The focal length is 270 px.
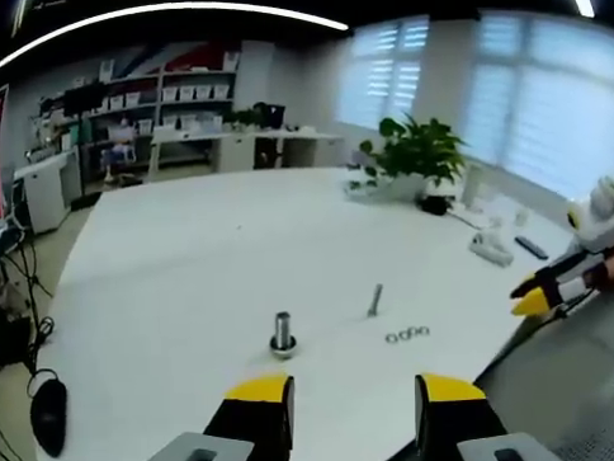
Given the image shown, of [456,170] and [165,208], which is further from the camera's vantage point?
[456,170]

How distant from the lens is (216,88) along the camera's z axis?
14.309 feet

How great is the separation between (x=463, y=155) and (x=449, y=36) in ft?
5.04

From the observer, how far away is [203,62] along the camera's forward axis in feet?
13.45

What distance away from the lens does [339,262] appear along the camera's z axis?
0.56 m

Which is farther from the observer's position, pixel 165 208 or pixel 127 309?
pixel 165 208

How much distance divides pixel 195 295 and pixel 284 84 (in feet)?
17.80

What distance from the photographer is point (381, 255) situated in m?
0.60

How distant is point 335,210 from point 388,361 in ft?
1.90

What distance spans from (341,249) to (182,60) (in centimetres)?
526.7

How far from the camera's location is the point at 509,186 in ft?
6.36

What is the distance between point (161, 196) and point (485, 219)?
1.28 meters

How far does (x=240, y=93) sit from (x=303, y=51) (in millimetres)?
1624

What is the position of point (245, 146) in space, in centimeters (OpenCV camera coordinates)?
(-70.7, -93.8, 287.5)

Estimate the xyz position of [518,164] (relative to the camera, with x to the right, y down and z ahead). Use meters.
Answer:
(1.873, -0.672, 1.847)

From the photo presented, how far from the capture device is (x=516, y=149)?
1.83 meters

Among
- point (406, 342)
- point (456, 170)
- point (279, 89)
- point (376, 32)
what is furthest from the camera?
point (279, 89)

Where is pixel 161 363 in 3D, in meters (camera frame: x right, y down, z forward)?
(-0.204, 0.168, 0.292)

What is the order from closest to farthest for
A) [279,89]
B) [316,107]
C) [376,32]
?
[376,32] < [316,107] < [279,89]

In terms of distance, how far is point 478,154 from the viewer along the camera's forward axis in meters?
2.19

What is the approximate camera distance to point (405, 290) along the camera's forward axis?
0.48 m

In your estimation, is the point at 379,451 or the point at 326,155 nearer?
the point at 379,451

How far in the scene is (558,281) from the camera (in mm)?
198
